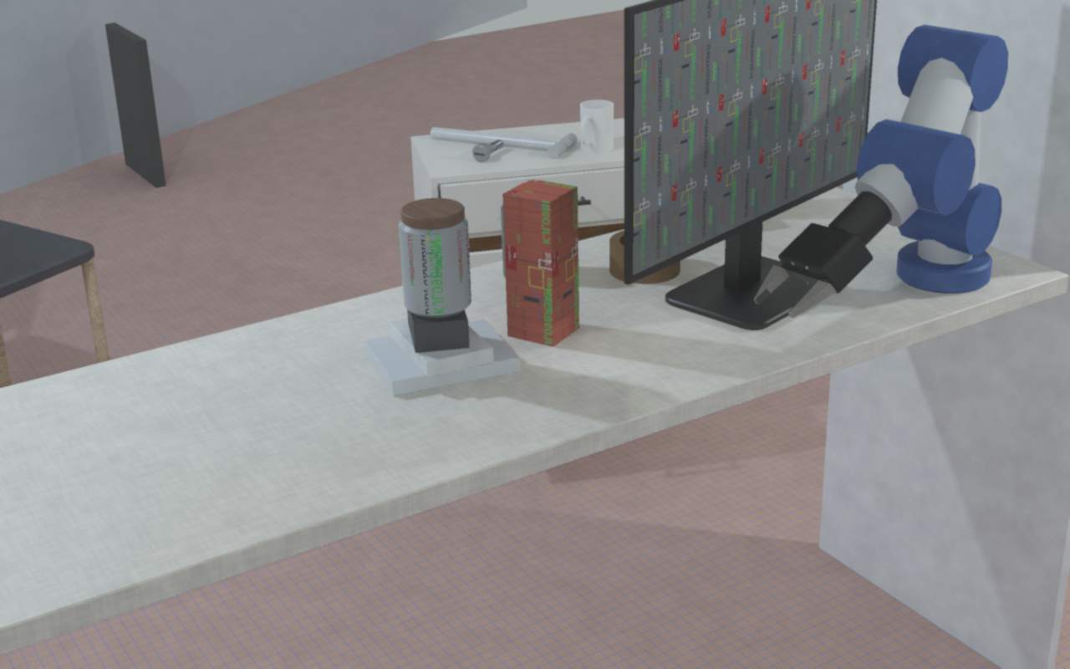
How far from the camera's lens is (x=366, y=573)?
2.862 meters

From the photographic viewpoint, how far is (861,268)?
5.861 ft

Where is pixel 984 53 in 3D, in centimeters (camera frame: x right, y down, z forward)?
(58.8, -36.8, 191.7)

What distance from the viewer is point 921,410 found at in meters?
2.560

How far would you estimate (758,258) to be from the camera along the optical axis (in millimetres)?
2088

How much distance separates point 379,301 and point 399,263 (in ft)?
7.430

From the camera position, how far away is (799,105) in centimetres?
204.0

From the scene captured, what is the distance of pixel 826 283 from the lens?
176.7cm

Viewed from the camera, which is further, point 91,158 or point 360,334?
point 91,158

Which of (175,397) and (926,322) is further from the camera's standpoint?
(926,322)

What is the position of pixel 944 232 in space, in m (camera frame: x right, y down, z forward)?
(0.572, -0.143, 2.047)

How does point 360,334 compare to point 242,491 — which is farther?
point 360,334

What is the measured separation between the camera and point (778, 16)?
1.943m

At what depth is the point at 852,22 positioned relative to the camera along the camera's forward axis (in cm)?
208.5

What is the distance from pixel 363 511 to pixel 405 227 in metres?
0.394

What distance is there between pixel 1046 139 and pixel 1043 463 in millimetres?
527

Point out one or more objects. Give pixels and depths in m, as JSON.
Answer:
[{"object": "jar", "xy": [435, 257], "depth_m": 1.800}]

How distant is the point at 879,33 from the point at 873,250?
423 mm
